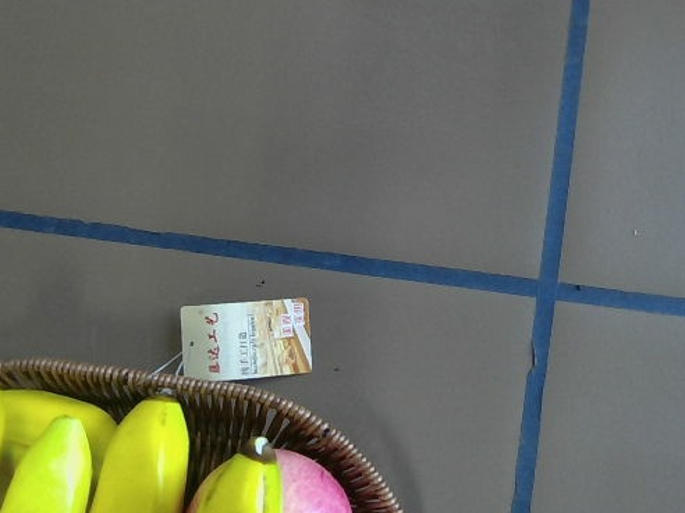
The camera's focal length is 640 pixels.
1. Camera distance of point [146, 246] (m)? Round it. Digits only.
0.38
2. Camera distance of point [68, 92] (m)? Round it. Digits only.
0.38
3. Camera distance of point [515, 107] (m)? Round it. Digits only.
0.37
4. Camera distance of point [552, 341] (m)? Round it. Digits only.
0.36
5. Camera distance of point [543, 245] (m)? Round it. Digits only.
0.36
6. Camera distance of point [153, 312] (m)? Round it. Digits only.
0.37
